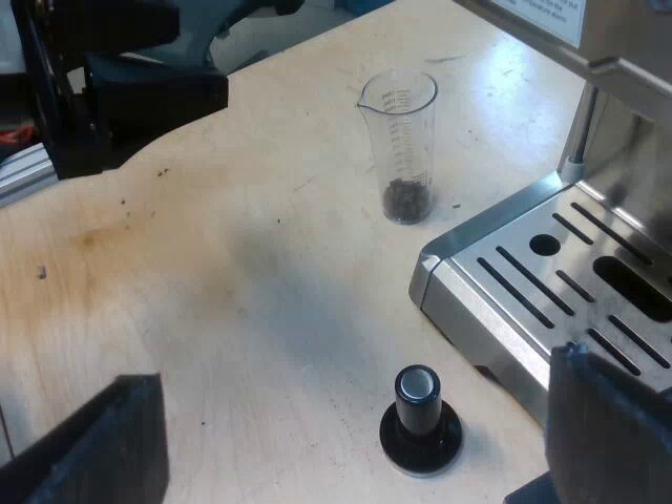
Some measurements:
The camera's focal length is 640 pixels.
1. Where along the depth axis is the spot at (549, 297), counting from the camera (cm)?
38.8 centimeters
2. How far does the camera sit from the brownish stain @ (100, 236) (cm)?
54.7 centimeters
3. Find the distance between the spot at (189, 308) and the camera. Answer in cm.
48.6 centimeters
4. quick check: the spot at (196, 276) or the spot at (649, 278) closer to cam?
the spot at (649, 278)
5. Where along the depth axis is the spot at (236, 231), counting from the camera (cm)?
53.2 centimeters
6. In three-dimensional space, how far apart are the spot at (649, 278) and the spot at (189, 308) (cm)?
31.7 centimeters
7. How far off is the spot at (427, 339) from whoever took this picture (cm)?
44.3 centimeters
